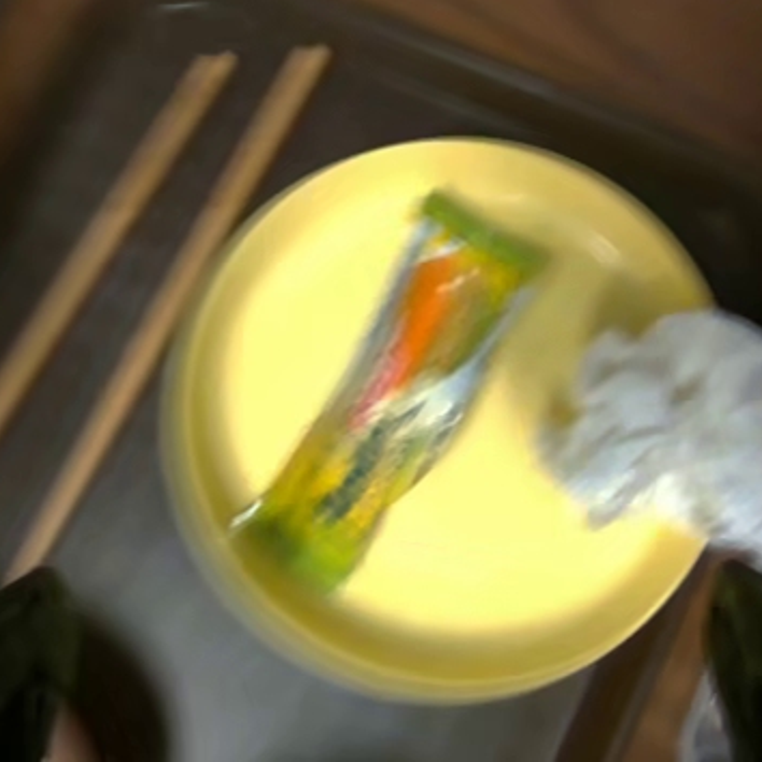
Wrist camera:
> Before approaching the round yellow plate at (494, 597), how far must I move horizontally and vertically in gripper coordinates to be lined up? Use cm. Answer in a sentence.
The sideways and vertical offset from the gripper's axis to the round yellow plate at (494, 597) is 4 centimetres right and 10 centimetres down.
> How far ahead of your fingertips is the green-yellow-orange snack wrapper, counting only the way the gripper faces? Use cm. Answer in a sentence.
The gripper's remaining advance to be level with the green-yellow-orange snack wrapper is 13 centimetres.
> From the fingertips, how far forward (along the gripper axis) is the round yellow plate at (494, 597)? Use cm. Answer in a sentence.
To be level with the round yellow plate, the gripper must still advance 11 centimetres.
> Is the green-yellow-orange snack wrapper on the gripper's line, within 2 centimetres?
no
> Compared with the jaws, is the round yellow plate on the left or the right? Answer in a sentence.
The lateral correction needed for the round yellow plate is to the right.
